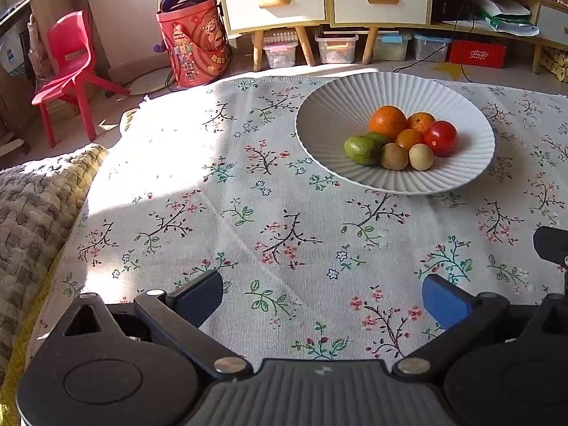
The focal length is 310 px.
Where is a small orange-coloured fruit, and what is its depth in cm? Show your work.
Location: (389, 121)
Opposite edges: (373, 114), (404, 128)
Apparent size = sqrt((404 - 373)**2 + (128 - 114)**2) = 34 px
Physical size ~ 3.6 cm
Depth = focal length * physical size / apparent size = 310 * 3.6 / 34 = 32.8 cm
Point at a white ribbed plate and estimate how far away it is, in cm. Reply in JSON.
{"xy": [337, 109], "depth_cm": 34.8}
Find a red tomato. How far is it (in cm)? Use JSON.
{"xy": [440, 136], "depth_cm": 28.5}
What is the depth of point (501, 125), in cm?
37.7
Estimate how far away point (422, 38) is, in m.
1.125
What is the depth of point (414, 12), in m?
0.988
